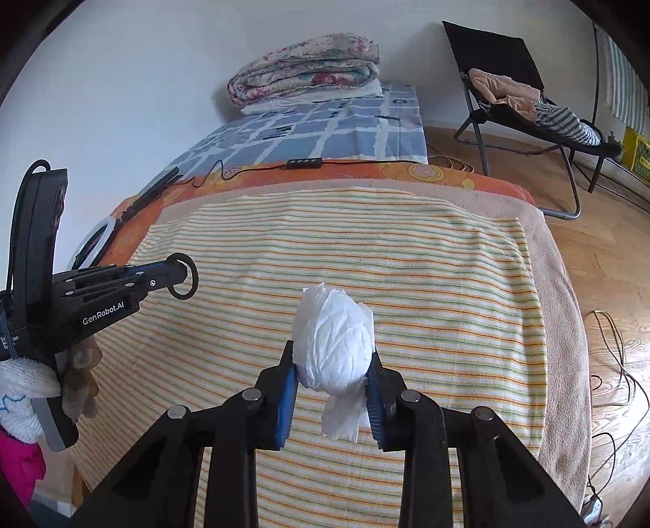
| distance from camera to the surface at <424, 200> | 27 cm. |
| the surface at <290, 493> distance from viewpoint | 13 cm. |
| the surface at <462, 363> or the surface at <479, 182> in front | The surface at <462, 363>. |
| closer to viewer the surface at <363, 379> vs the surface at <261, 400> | The surface at <261, 400>. |
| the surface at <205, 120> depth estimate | 95 cm. |
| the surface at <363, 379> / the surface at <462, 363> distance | 11 cm. |
